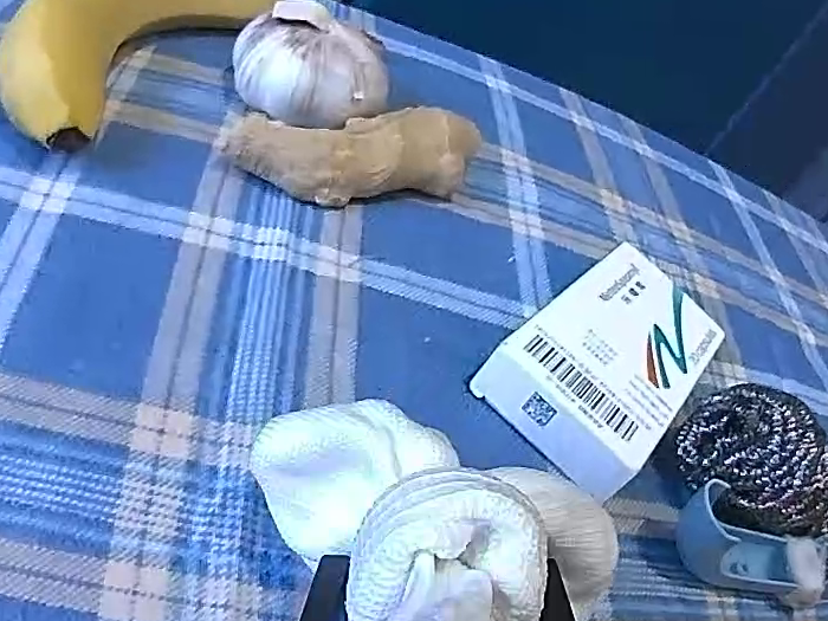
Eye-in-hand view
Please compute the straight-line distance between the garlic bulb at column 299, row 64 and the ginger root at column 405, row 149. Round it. 5 centimeters
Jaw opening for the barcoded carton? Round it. 5 centimeters
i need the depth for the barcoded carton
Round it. 20 centimeters
